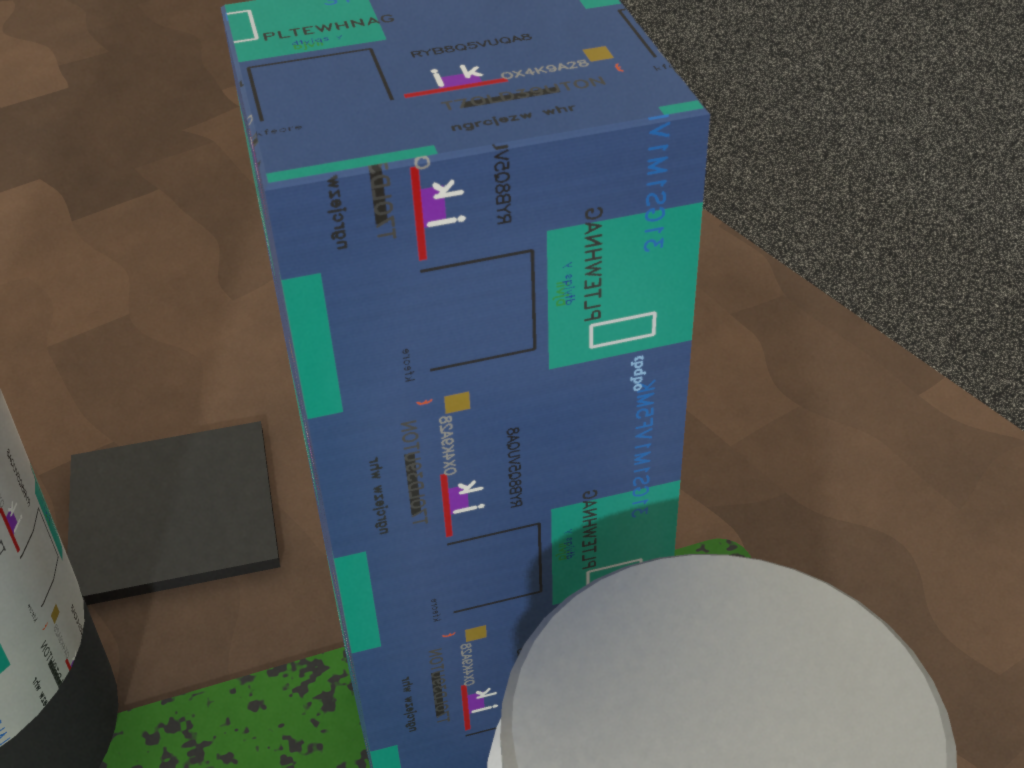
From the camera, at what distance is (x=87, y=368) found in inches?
19.49

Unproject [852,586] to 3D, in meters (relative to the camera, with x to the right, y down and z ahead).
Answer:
(0.108, 0.064, 0.403)

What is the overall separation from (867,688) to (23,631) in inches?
8.09

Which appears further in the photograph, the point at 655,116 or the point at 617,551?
the point at 617,551

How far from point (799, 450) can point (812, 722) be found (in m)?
0.248

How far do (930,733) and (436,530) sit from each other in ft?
0.322

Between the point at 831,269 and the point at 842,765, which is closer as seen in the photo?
the point at 842,765

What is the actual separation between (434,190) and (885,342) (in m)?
0.331

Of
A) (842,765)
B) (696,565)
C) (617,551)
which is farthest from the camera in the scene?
(617,551)

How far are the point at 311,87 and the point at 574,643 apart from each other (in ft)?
0.346

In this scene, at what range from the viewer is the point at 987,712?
36.7 cm

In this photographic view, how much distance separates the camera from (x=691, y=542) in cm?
41.9

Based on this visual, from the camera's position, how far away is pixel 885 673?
0.707ft

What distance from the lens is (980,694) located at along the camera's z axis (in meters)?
0.372

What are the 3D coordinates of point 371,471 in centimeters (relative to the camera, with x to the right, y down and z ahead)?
(-2.6, 1.6, 23.6)

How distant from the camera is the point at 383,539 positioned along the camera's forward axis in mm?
249

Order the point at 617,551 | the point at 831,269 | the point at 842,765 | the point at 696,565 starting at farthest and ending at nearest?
the point at 831,269 > the point at 617,551 > the point at 696,565 > the point at 842,765

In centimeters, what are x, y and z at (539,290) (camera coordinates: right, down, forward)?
(0.5, -1.6, 21.9)

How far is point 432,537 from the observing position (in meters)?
0.252

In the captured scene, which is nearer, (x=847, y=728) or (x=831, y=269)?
(x=847, y=728)

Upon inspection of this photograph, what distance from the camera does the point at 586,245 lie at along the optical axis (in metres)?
0.216

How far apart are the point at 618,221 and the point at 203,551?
0.815 ft

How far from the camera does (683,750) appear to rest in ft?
0.675
